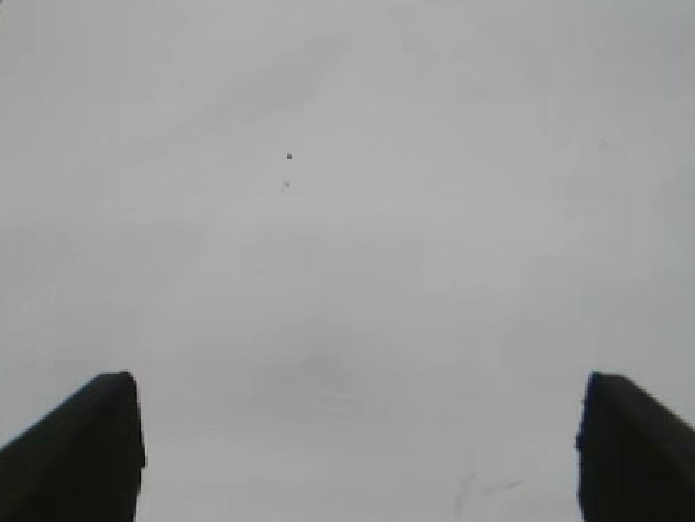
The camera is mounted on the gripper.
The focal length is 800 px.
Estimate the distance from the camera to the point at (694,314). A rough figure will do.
around 15 inches

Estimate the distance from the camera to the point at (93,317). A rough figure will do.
around 16 inches

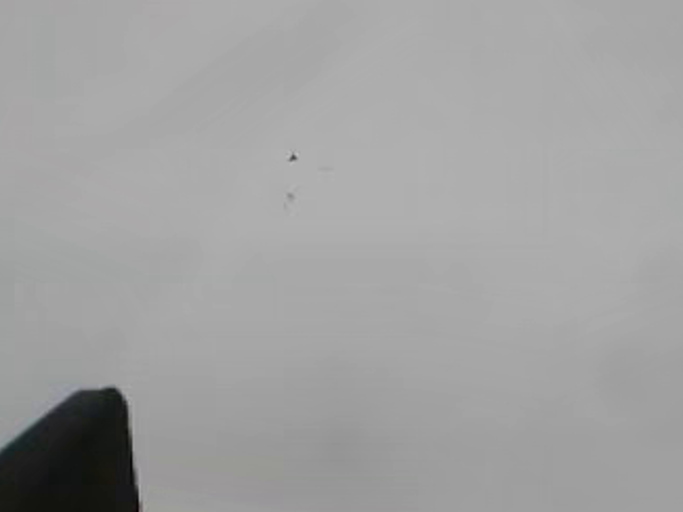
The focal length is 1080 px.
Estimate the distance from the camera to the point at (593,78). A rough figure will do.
around 18 inches

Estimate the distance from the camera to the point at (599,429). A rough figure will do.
around 14 inches

